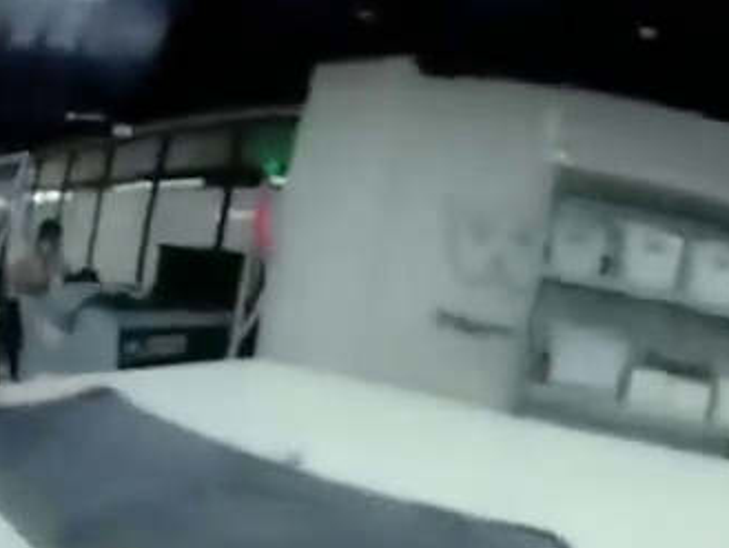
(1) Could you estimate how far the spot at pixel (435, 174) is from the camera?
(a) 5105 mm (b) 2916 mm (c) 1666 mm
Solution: b
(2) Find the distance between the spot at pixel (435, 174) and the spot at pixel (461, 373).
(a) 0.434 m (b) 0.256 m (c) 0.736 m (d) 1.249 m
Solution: d
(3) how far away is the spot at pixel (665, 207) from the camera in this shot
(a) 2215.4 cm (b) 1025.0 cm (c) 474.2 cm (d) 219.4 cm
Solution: d
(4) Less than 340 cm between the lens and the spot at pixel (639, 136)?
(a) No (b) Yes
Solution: b
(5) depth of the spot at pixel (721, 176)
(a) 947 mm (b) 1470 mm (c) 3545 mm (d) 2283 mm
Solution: d
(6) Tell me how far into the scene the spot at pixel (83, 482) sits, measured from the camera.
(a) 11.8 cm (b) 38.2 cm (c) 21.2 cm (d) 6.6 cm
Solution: b
